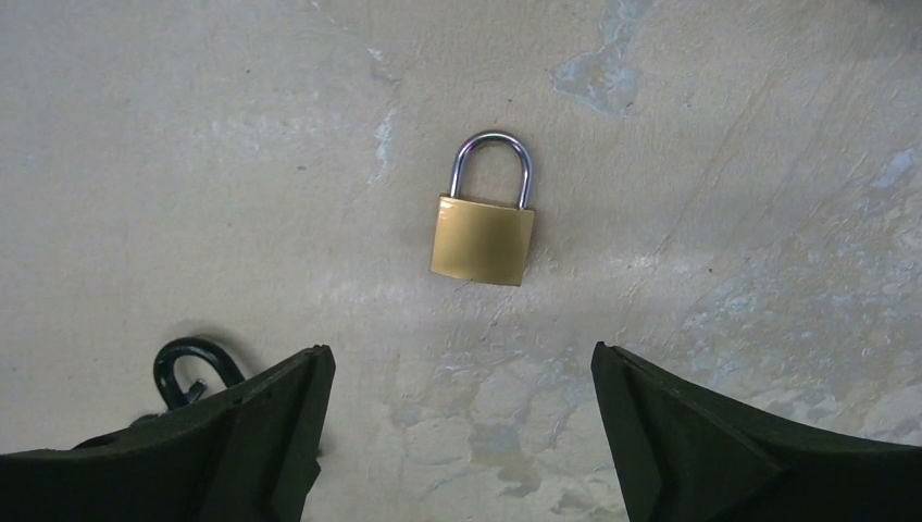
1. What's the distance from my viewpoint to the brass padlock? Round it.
It's 7 in away.
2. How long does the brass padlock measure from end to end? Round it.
Estimated 2 in.
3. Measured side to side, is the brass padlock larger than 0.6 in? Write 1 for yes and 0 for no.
1
